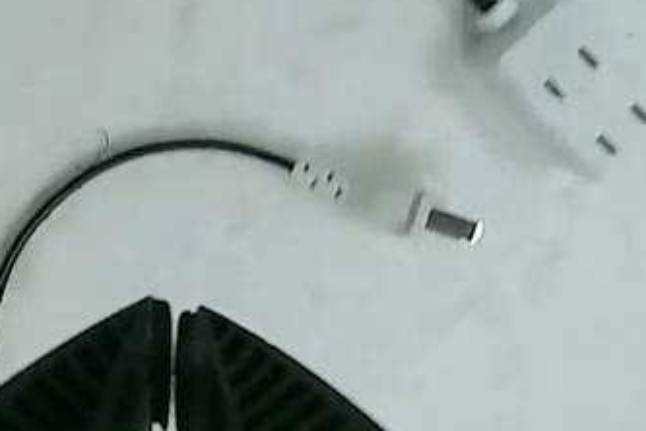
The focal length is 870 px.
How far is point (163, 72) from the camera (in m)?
0.251
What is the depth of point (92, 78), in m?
0.249
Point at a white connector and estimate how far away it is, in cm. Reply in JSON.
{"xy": [565, 78], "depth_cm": 26.1}
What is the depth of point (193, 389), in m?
0.123
